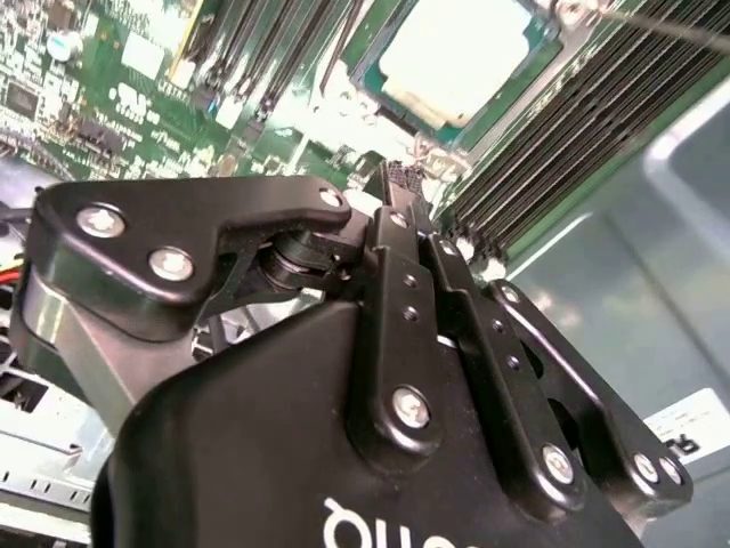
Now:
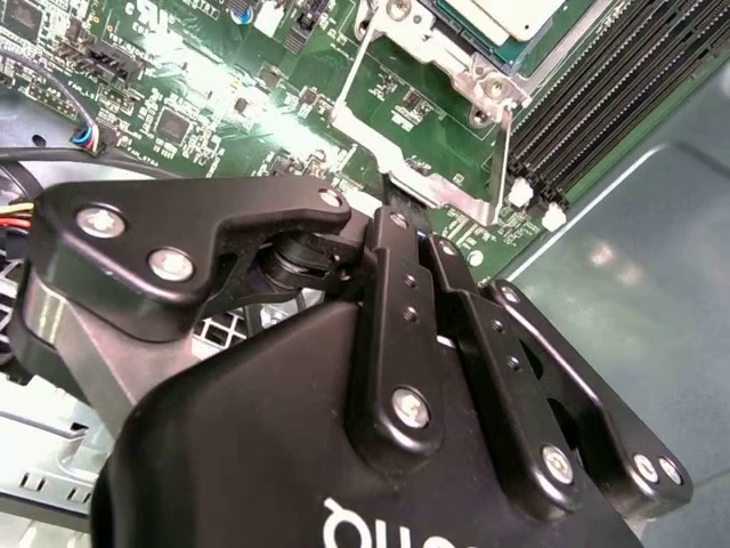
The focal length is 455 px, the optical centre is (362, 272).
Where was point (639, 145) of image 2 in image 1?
[574, 209]
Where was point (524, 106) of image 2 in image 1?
[464, 177]
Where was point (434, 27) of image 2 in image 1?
[378, 113]
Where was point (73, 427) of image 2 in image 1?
[71, 446]
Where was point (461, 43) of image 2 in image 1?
[404, 127]
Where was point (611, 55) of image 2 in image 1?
[543, 135]
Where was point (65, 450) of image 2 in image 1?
[66, 463]
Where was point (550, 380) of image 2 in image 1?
on the gripper
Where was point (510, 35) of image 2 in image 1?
[446, 122]
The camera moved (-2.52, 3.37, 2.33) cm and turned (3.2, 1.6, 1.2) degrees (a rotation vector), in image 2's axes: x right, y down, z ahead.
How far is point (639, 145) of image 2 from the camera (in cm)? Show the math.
In image 1: (574, 209)
Lens distortion: small
Without the rotation = (574, 209) rotated by (-3.2, -1.6, -1.2) degrees = (556, 231)
Parallax in y = 231 - 145 = 86 px
Pixels from centre = 231 - 272 = -41 px
Depth = (focal length · move down - pixels from centre · move ahead) / parallax = (455 · 3.37 - (-41) · 2.33) / 86 = (1533.35 - (-95.53)) / 86 = 1628.88 / 86 = 18.9 cm
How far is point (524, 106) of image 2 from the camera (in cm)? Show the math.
In image 1: (464, 177)
Lens distortion: small
Without the rotation = (464, 177) rotated by (-3.2, -1.6, -1.2) degrees = (448, 202)
Parallax in y = 202 - 106 = 96 px
Pixels from centre = 202 - 272 = -70 px
Depth = (focal length · move down - pixels from centre · move ahead) / parallax = (455 · 3.37 - (-70) · 2.33) / 96 = (1533.35 - (-163.1)) / 96 = 1696.45 / 96 = 17.7 cm
